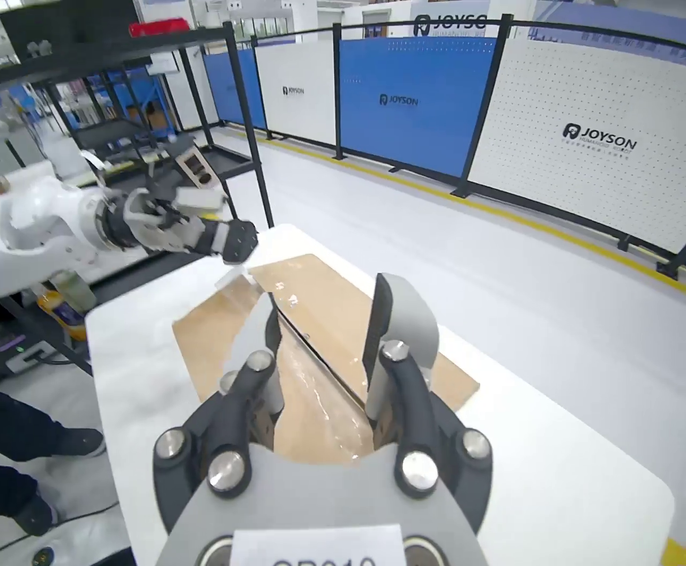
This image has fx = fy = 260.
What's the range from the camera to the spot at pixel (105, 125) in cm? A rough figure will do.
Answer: 128 centimetres
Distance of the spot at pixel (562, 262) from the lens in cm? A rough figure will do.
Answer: 152 centimetres
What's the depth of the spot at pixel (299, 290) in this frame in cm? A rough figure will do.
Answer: 36 centimetres
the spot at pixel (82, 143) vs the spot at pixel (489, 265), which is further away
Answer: the spot at pixel (489, 265)
